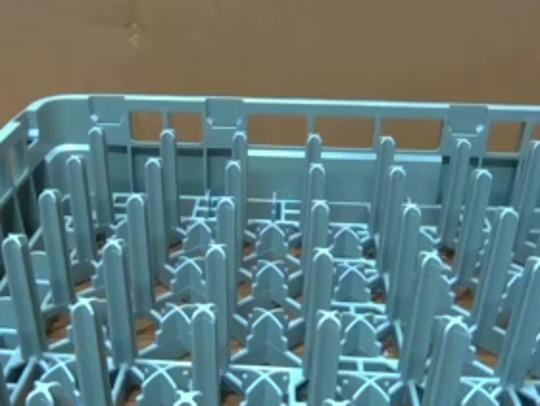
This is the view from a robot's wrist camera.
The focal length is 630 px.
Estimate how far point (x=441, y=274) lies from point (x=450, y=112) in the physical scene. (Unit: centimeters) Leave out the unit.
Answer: 19.7
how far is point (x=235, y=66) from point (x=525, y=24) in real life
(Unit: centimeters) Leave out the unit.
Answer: 25.5
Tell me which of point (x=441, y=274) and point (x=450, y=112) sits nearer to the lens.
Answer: point (x=441, y=274)
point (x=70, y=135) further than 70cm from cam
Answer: No
